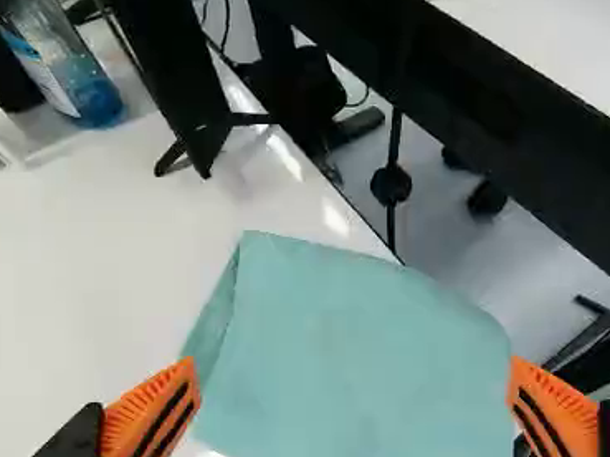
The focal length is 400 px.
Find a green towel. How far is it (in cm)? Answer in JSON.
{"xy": [356, 380], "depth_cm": 31.6}
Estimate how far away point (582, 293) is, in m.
1.210
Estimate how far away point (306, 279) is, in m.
0.356
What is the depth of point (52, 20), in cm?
40.2
